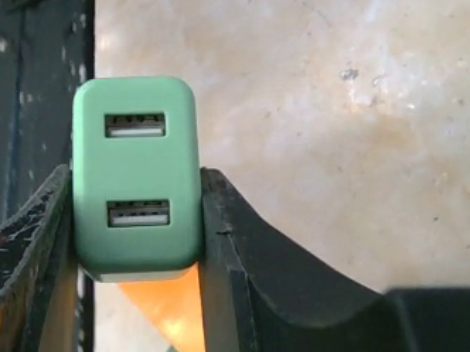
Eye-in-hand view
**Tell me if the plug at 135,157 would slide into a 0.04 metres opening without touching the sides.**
yep

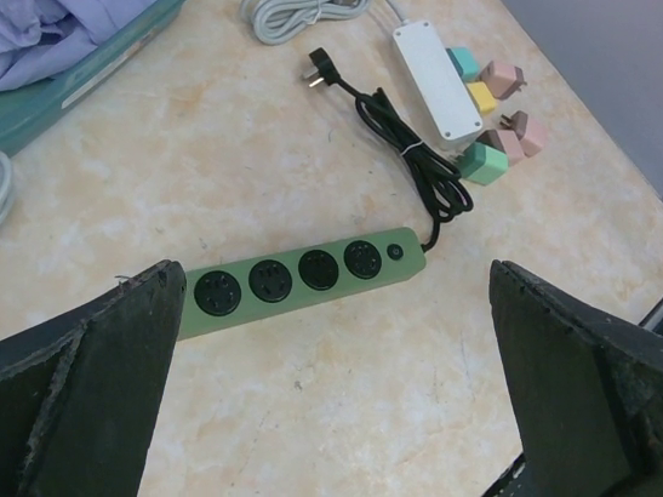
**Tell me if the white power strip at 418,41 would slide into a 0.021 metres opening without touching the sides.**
nope

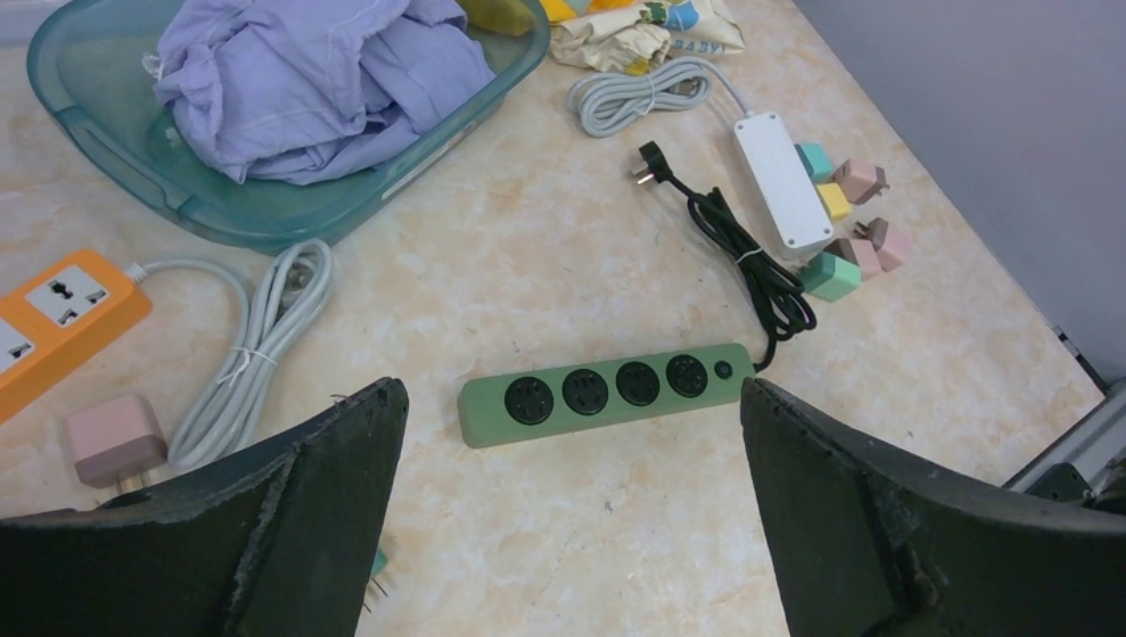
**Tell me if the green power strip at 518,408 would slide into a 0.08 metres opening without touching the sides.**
yep

